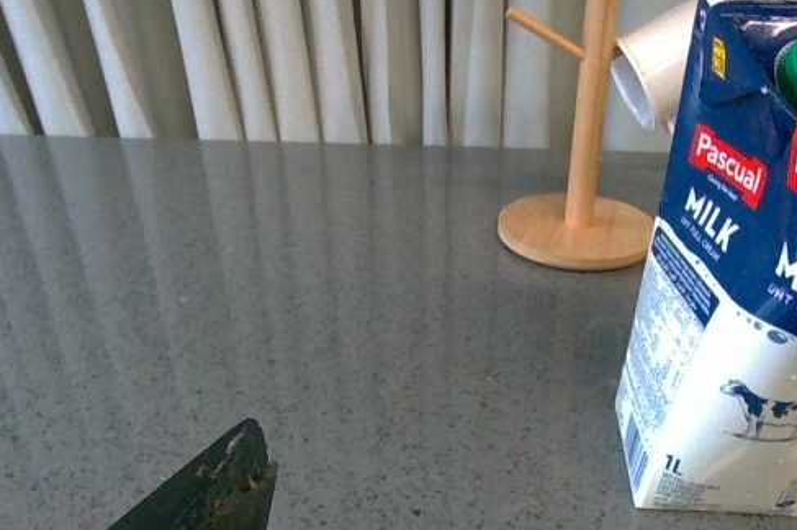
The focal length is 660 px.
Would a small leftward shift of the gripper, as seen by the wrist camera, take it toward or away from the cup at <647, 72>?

away from

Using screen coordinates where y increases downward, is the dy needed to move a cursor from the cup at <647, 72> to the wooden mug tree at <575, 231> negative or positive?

positive

